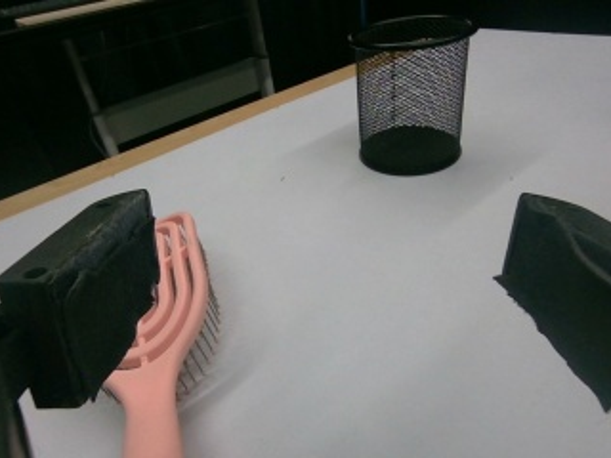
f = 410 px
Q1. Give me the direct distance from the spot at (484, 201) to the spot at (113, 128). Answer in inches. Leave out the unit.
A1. 64.3

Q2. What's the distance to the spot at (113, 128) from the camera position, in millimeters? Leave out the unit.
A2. 1609

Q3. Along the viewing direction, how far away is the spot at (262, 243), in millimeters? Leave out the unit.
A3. 275

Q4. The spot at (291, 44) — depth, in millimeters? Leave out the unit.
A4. 1887

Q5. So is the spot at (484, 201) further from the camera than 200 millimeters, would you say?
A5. Yes

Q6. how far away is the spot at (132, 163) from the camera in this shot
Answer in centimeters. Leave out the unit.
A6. 43.7

